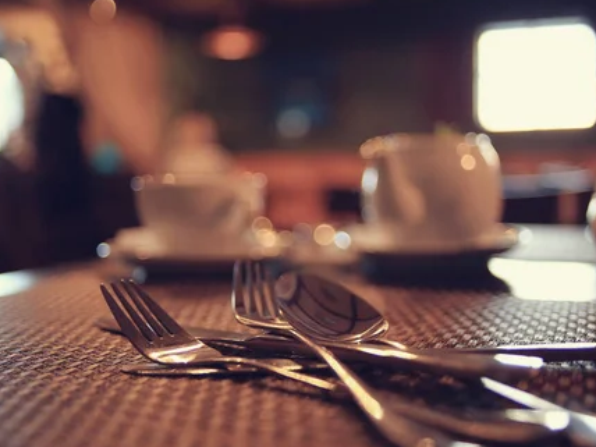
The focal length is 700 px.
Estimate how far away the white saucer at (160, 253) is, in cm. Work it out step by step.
Edges: (109, 245), (284, 250)
Actual span ≈ 19.0 cm
Apparent span = sqrt((284 - 109)^2 + (250 - 245)^2) = 175 px
Distance = focal length * actual span / apparent span = 700 * 19.0 / 175 = 76.0 cm
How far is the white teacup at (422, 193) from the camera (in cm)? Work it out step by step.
Edges: (360, 185), (501, 185)
Actual span ≈ 15.3 cm
Apparent span = 501 - 360 = 141 px
Distance = focal length * actual span / apparent span = 700 * 15.3 / 141 = 76.0 cm
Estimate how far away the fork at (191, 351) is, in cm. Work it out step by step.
Edges: (102, 291), (532, 442)
Actual span ≈ 24.2 cm
Apparent span = sqrt((532 - 102)^2 + (442 - 291)^2) = 456 px
Distance = focal length * actual span / apparent span = 700 * 24.2 / 456 = 37.1 cm
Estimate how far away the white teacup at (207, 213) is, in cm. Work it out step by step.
Edges: (137, 209), (264, 208)
Actual span ≈ 13.9 cm
Apparent span = sqrt((264 - 137)^2 + (209 - 208)^2) = 127 px
Distance = focal length * actual span / apparent span = 700 * 13.9 / 127 = 76.6 cm
